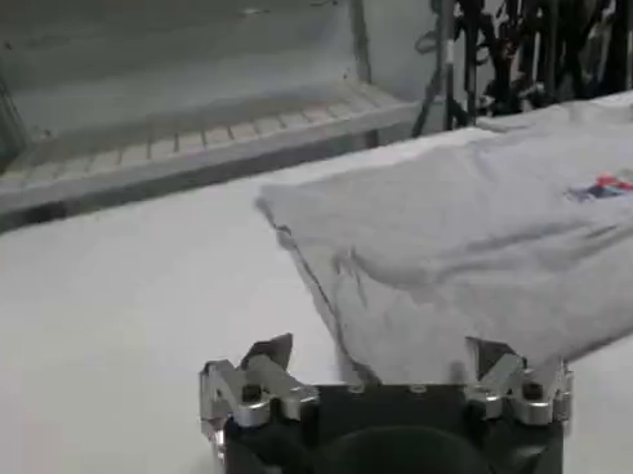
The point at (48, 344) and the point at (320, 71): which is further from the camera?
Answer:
The point at (320, 71).
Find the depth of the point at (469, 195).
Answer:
Around 42.2 cm.
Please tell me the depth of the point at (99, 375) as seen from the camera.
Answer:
Around 28.8 cm.
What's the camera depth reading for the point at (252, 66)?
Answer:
Around 118.3 cm.
